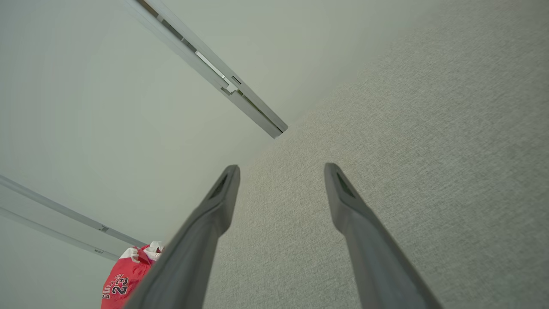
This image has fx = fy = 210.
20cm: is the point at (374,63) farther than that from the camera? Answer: yes
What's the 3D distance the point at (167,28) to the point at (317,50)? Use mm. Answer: 451mm
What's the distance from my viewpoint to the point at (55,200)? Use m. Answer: 0.953m
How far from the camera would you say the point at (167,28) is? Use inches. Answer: 24.0in
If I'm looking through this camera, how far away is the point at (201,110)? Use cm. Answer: 74.3cm
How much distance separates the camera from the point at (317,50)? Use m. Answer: 0.649m
